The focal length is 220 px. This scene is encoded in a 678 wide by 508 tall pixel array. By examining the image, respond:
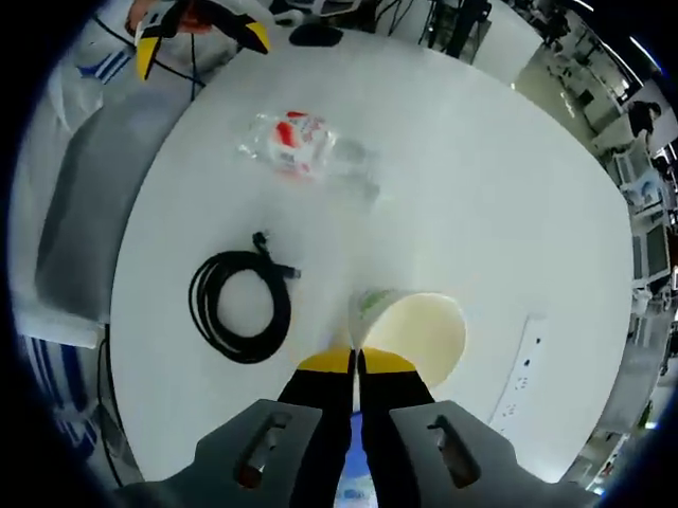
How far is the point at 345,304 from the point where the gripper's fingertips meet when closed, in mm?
78

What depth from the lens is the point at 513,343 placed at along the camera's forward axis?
202mm

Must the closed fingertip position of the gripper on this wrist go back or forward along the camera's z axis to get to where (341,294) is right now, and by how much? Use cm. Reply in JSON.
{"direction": "forward", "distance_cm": 7.7}

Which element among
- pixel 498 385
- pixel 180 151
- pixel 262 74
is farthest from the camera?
pixel 262 74

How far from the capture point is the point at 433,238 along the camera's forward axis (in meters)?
0.22

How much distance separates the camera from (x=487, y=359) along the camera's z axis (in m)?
0.20

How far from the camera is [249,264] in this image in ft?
0.63

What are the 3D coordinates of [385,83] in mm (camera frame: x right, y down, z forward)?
(48, -239, 263)

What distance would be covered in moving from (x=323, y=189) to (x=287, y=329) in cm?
14.1

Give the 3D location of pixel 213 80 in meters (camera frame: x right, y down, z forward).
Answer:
(-0.244, -0.291, 0.255)

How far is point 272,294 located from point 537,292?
1.039ft

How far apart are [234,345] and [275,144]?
0.20 m

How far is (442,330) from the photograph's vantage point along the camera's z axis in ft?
0.36

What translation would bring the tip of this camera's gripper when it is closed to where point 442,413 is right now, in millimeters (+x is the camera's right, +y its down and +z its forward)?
(15, -6, -79)

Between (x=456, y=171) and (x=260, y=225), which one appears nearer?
(x=260, y=225)

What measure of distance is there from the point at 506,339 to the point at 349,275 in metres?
0.20

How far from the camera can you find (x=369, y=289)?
0.679 feet

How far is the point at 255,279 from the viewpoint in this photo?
20.2 centimetres

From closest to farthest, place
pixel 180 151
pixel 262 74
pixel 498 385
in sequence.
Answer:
1. pixel 498 385
2. pixel 180 151
3. pixel 262 74

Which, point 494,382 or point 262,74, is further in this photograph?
point 262,74

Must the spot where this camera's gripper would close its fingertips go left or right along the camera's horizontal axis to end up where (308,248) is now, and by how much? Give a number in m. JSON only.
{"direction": "left", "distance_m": 0.052}

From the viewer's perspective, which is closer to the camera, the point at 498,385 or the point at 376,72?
the point at 498,385

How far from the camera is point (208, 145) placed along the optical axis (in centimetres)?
22.8

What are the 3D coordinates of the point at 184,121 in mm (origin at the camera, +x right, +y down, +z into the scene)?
(-262, -196, 236)

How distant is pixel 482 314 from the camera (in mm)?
207

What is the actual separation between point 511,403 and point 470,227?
9.79 inches

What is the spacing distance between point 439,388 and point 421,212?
0.19 m
